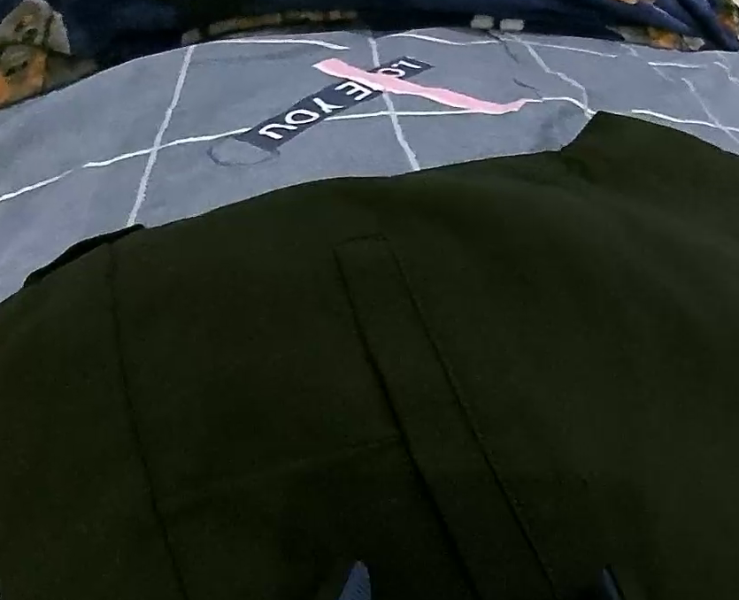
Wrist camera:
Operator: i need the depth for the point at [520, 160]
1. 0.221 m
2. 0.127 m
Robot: 1
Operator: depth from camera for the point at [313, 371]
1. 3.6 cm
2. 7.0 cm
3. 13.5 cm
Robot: 3
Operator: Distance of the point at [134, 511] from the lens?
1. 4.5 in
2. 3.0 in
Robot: 1
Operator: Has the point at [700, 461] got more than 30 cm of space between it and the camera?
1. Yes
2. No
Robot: 2
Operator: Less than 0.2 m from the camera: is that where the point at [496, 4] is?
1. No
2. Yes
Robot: 1
